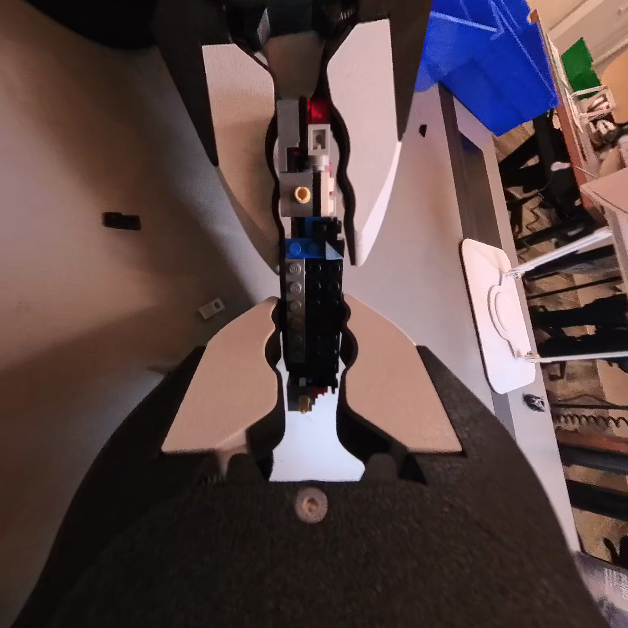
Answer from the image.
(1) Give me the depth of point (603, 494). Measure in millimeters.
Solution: about 1371mm
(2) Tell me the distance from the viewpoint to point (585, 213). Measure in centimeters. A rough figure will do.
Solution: about 142cm
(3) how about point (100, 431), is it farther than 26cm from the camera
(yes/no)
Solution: no
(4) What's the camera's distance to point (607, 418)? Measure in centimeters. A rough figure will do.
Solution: about 115cm
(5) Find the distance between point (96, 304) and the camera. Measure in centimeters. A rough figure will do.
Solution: about 14cm
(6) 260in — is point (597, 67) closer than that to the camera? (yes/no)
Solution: yes
